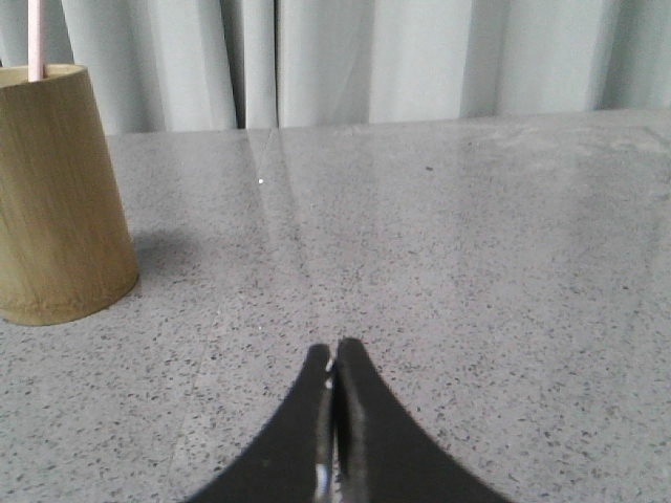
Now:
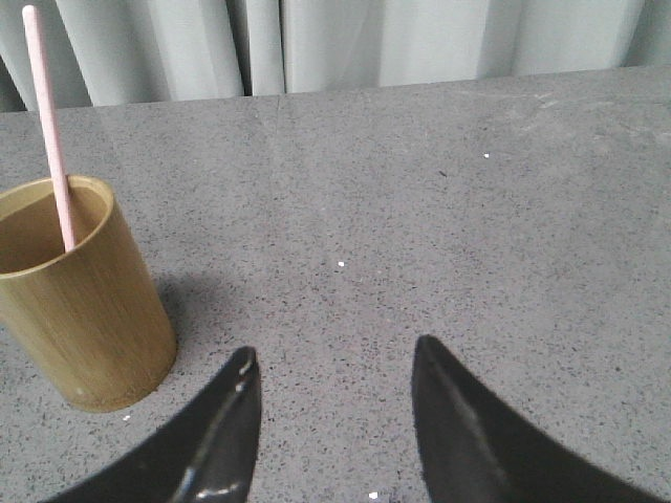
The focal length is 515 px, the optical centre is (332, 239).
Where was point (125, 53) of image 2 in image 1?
[127, 87]
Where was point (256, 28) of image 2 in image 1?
[252, 62]
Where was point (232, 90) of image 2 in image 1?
[226, 125]
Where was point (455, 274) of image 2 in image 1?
[443, 228]
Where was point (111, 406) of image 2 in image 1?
[53, 315]
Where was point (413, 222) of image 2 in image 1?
[399, 197]
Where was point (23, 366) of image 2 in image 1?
out of view
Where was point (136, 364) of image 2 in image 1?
[88, 259]
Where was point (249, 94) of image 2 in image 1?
[242, 128]
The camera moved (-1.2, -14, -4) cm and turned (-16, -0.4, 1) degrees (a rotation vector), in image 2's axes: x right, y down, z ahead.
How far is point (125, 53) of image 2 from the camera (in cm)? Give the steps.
Match in image 1: (127, 87)
Lens distortion: small
Corrected for the turn = (127, 87) rotated by (16, 0.4, -1) degrees = (100, -83)
Disparity in y = -83 - 53 = -136 px
Pixels from centre = -83 - 239 = -322 px
Depth = (focal length * move down - pixels from centre * move ahead) / disparity = (515 * (-14) - (-322) * (-4)) / (-136) = (-7210 - 1288) / (-136) = -8498 / (-136) = 62.5 cm
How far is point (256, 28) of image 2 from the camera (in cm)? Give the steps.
Match in image 1: (252, 62)
Lens distortion: small
Corrected for the turn = (252, 62) rotated by (16, 0.4, -1) degrees = (239, -119)
Disparity in y = -119 - 28 = -147 px
Pixels from centre = -119 - 239 = -358 px
Depth = (focal length * move down - pixels from centre * move ahead) / disparity = (515 * (-14) - (-358) * (-4)) / (-147) = (-7210 - 1432) / (-147) = -8642 / (-147) = 58.8 cm
